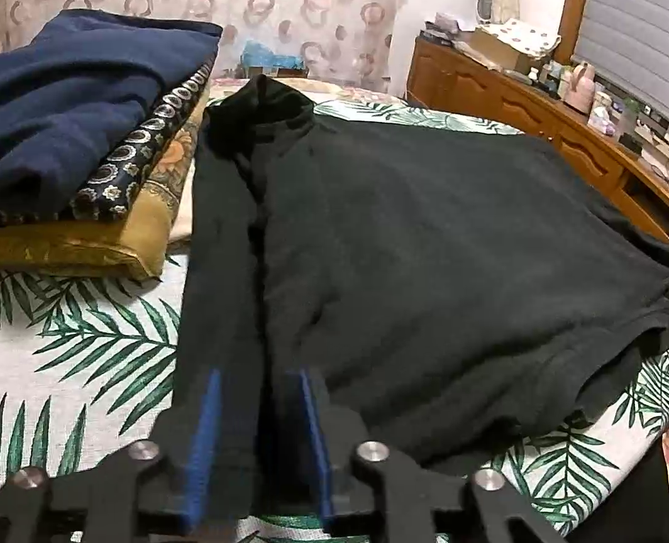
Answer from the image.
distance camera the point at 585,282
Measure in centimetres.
25.7 cm

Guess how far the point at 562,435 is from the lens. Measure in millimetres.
171 mm

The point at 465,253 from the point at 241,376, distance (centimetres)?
16.2 cm

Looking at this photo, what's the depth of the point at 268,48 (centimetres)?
176.9 cm

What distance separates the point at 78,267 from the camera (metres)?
0.169 m

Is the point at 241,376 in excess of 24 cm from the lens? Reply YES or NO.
NO

